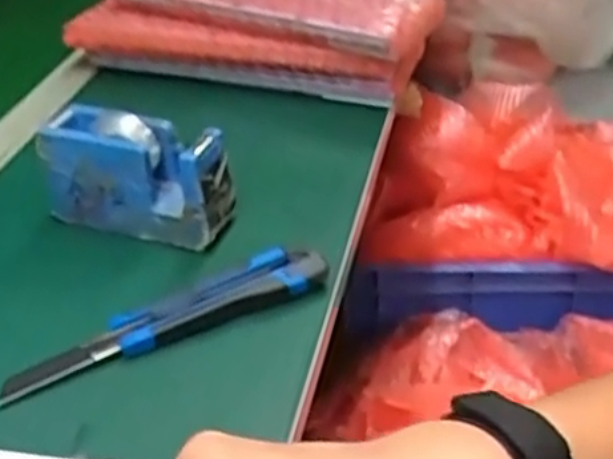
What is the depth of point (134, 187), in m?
0.623
